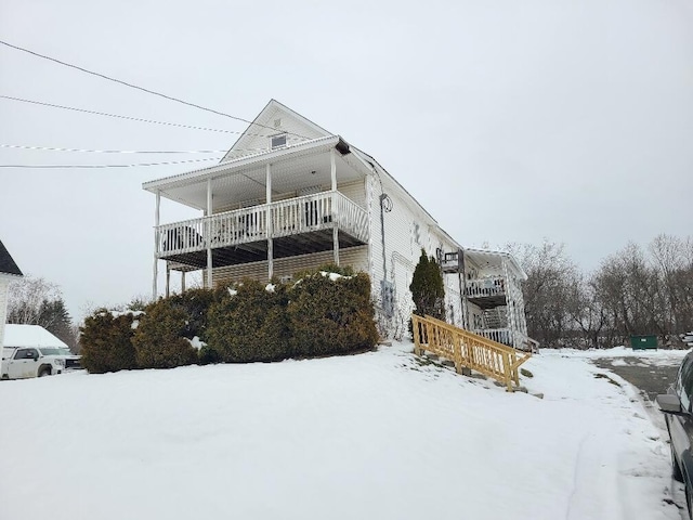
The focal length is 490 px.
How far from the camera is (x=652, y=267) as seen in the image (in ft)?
132

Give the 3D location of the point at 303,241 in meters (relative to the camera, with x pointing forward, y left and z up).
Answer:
(15.20, 1.33, 0.59)

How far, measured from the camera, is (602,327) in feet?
141

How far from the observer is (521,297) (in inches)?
1222

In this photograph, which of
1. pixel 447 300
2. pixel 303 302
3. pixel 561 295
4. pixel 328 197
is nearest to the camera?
pixel 303 302

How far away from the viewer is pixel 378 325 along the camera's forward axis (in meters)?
12.9

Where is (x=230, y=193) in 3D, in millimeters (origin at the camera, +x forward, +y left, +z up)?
(17938, 4276, 2446)

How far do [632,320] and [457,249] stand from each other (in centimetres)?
2141

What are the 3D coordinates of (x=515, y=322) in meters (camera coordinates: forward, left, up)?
(26.72, -9.27, -3.41)

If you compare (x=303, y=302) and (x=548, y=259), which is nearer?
(x=303, y=302)

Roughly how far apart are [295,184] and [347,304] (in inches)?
302

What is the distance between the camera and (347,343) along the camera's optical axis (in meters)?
10.6

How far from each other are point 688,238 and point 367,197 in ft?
119

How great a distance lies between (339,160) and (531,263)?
31737 mm

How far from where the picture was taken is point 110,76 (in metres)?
12.0

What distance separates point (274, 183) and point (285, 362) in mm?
8558

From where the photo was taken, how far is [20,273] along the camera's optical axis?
1723cm

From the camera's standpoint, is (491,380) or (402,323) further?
(402,323)

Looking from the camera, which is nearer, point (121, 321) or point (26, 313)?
point (121, 321)

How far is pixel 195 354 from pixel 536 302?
33.6m

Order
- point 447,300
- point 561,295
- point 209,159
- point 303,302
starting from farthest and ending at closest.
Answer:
point 561,295 > point 447,300 > point 209,159 > point 303,302

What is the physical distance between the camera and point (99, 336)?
12.2m

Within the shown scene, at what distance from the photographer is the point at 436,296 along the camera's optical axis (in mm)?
15391
